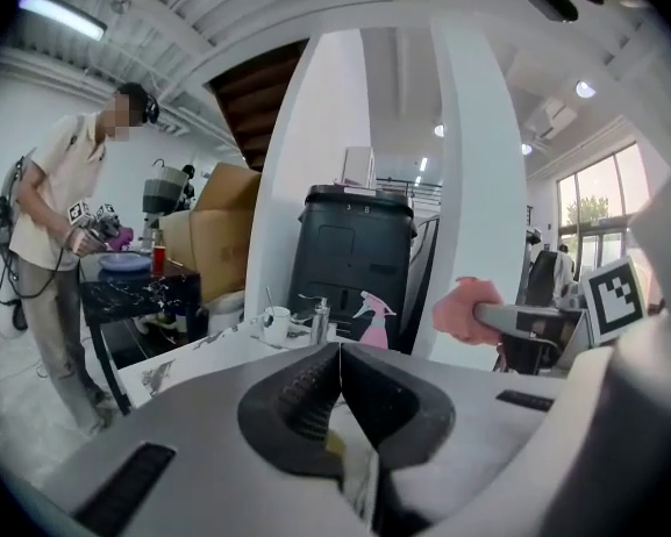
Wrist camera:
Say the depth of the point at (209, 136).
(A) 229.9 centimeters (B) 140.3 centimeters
A
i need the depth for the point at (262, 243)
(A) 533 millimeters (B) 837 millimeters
B
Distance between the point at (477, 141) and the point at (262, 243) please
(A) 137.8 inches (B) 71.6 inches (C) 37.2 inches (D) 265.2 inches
C
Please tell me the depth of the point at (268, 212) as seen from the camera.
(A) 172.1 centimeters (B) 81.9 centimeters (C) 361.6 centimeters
B
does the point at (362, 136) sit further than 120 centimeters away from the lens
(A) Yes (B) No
A
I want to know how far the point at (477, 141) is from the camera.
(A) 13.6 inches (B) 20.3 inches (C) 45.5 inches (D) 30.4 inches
A
